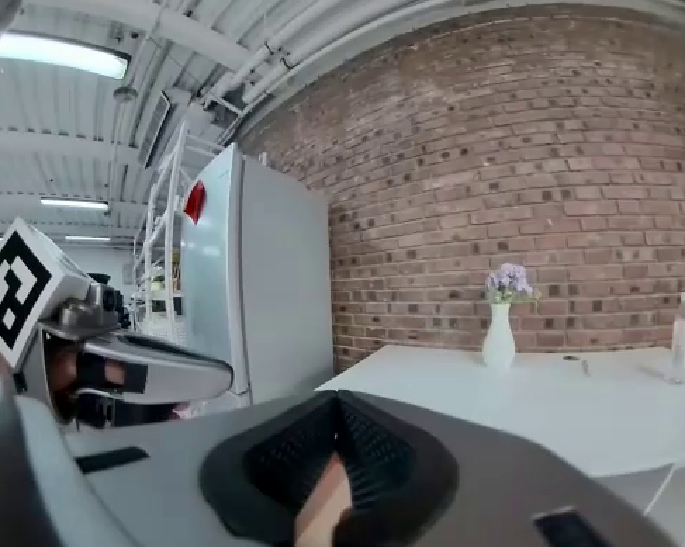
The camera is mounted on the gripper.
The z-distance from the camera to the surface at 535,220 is 24.4 inches.
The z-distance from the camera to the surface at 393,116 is 37.4 inches.
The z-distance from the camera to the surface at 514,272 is 20.1 inches.
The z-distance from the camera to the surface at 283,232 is 32.0 inches.
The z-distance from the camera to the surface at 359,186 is 41.4 inches.
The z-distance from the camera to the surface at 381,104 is 38.8 inches.
